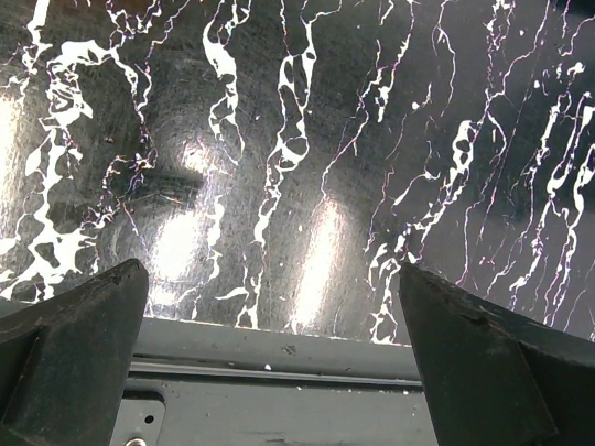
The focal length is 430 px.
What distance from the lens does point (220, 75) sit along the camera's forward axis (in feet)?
0.889

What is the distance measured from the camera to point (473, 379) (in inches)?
3.85

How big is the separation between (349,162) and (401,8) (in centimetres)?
12.0

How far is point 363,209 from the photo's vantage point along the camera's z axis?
0.337 m

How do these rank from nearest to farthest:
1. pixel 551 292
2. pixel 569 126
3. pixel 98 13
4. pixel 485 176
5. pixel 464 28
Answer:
pixel 98 13 → pixel 464 28 → pixel 485 176 → pixel 569 126 → pixel 551 292

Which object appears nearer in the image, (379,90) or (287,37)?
(287,37)

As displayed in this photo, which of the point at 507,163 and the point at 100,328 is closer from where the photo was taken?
the point at 100,328

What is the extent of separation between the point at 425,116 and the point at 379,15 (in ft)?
0.280

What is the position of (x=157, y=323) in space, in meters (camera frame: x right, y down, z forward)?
(-0.097, 0.069, 0.292)

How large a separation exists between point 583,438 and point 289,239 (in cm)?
25.6

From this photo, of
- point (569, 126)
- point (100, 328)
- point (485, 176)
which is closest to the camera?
point (100, 328)

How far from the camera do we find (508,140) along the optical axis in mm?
388

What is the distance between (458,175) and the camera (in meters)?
0.372

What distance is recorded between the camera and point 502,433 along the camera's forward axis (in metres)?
0.086

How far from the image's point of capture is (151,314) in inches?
11.18

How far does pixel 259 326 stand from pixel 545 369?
0.263 metres

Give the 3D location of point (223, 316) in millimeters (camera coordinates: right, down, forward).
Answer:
(-53, 67, 306)

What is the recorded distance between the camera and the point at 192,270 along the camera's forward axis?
0.290m

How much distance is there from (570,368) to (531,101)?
38.8 cm

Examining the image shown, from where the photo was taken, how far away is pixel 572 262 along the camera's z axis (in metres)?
0.463

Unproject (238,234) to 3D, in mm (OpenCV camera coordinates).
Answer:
(-41, 8, 298)

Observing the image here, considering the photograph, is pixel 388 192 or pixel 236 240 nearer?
pixel 236 240

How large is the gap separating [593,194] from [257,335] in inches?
14.95
